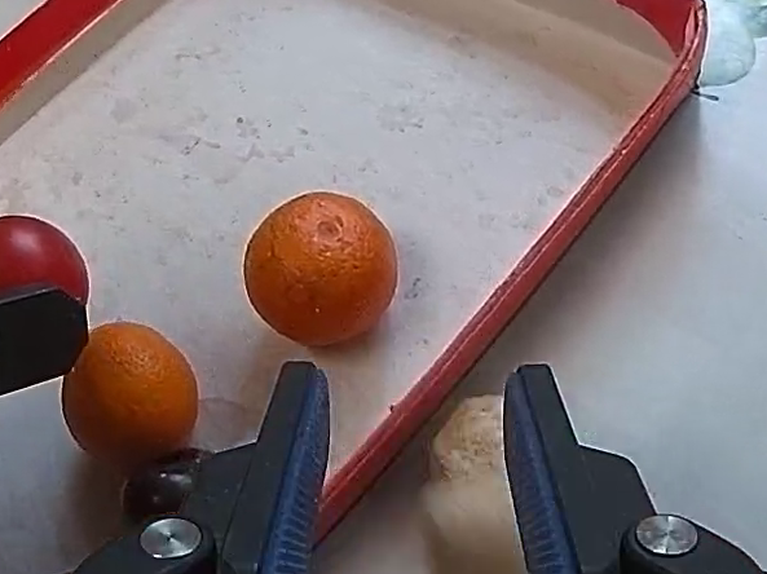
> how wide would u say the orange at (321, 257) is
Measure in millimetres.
That'd be about 35 mm.
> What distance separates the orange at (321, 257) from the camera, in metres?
0.177 m from the camera.
